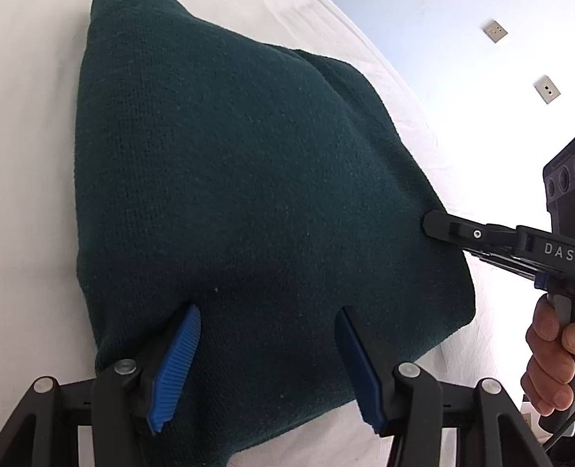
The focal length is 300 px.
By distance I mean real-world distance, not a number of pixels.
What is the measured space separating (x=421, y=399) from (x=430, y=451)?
0.018 meters

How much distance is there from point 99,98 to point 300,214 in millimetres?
105

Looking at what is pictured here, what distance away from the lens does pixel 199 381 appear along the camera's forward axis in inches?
3.83

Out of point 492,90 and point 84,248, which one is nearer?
point 84,248

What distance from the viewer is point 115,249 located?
8.9 centimetres

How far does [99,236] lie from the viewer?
0.291ft

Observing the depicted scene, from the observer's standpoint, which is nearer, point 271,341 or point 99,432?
point 99,432

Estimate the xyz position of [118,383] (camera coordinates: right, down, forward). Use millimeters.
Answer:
(-43, 40, 62)

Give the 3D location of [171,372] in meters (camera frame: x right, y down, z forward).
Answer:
(-0.034, 0.041, 0.077)

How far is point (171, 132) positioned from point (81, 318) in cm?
8.5

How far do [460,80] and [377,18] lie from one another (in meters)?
0.542

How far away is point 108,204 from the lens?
0.091 meters

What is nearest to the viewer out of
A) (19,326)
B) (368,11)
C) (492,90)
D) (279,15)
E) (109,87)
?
(19,326)

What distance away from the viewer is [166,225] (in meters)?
0.098

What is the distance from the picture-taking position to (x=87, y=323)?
98mm

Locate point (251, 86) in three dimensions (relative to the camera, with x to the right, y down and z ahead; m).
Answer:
(-0.017, -0.072, 0.133)

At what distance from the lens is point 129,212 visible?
9.3 cm

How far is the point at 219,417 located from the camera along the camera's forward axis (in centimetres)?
9.2

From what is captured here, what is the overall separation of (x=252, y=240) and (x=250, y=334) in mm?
37

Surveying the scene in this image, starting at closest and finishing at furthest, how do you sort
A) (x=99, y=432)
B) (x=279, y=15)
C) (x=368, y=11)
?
(x=99, y=432) < (x=279, y=15) < (x=368, y=11)

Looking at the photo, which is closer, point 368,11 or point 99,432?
point 99,432

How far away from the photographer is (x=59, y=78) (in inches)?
5.05

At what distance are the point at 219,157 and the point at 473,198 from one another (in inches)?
17.28
